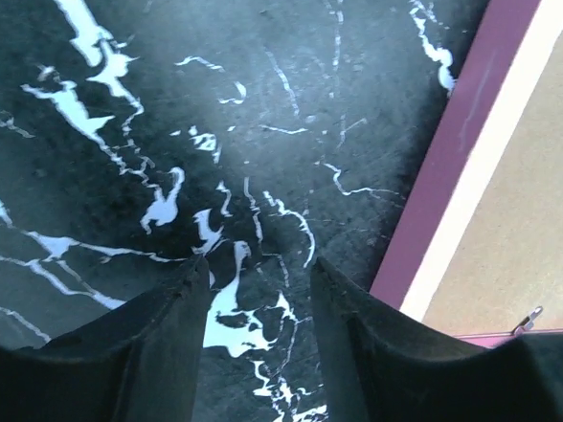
far object the point at <412, 206> vs the point at <383, 22>	The point at <412, 206>.
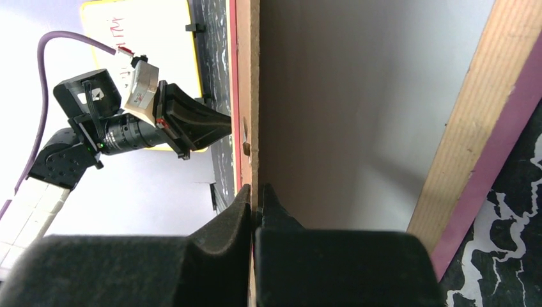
far object the point at <452, 240> vs the point at <499, 106>	The point at <452, 240>.
